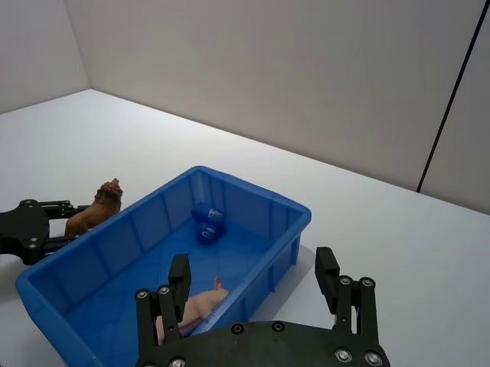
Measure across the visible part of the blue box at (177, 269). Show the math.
Actual span ≈ 25.3 cm
Edge pixels: (53, 346), (290, 200)
Span in pixels = √((290 - 53)² + (346 - 200)²) = 278 px
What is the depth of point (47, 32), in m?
0.82
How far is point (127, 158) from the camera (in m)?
0.59
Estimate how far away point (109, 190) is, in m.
0.39
